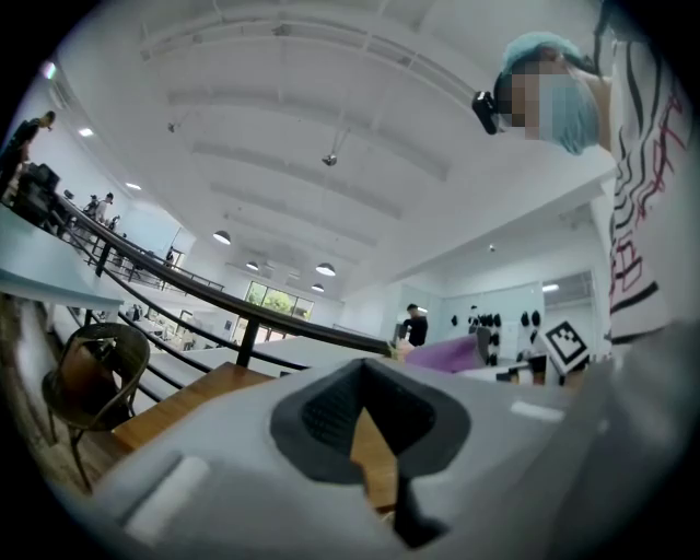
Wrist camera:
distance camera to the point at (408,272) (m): 3.31
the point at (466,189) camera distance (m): 2.16
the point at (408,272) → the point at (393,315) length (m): 1.38
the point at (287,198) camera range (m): 4.34
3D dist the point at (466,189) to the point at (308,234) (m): 4.74
